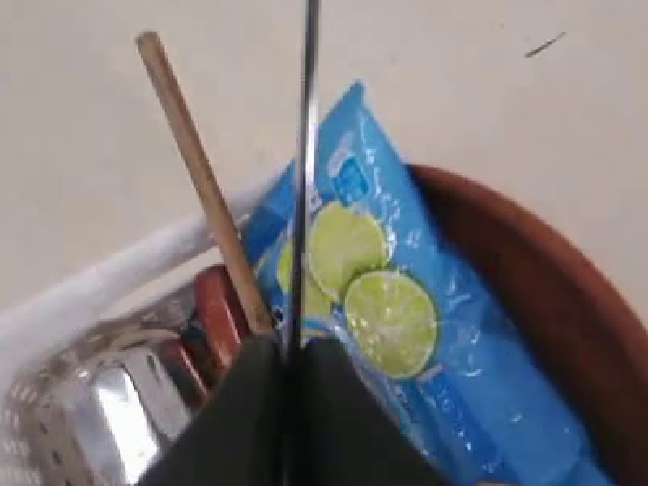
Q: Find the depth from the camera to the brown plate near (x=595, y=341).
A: About 18.6 cm.
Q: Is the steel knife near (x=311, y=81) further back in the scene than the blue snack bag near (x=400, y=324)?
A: Yes
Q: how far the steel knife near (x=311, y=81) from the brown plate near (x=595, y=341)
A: It comes to 18.7 cm.
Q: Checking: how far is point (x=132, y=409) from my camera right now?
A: 23.3 cm or so.
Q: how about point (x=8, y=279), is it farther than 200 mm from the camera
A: Yes
